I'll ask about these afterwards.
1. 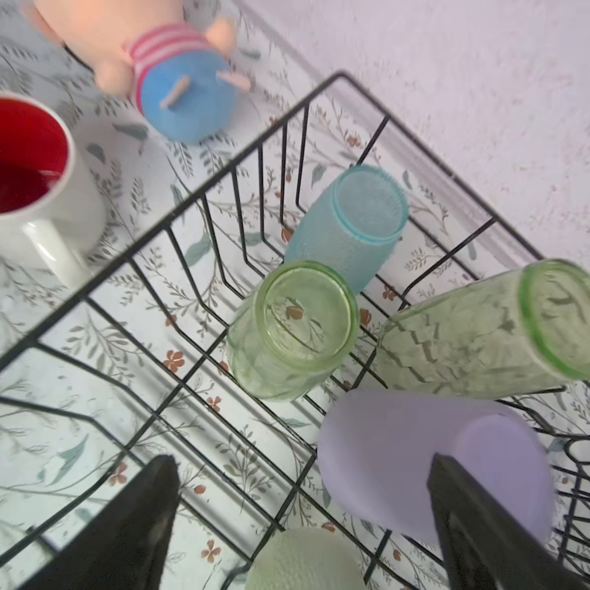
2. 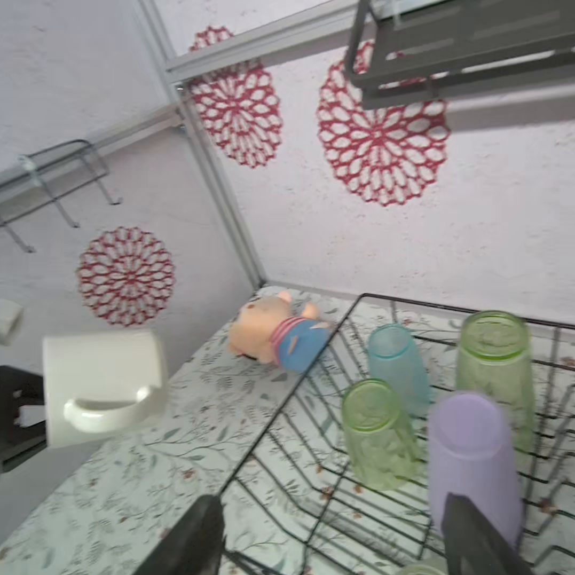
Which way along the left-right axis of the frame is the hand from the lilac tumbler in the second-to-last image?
Left.

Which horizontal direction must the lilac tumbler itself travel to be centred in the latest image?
Left.

